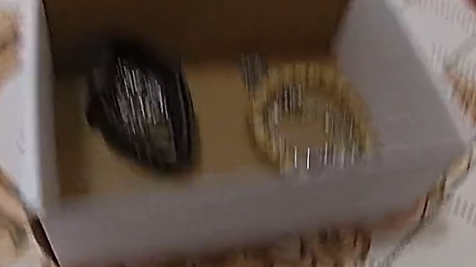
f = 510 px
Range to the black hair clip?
Seen from the camera, the black hair clip lies at a depth of 25.6 centimeters.

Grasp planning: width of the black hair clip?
A grasp on the black hair clip requires a jaw opening of about 5.3 centimeters.

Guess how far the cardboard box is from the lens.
Along the camera's viewing axis, the cardboard box is 17.0 centimeters out.

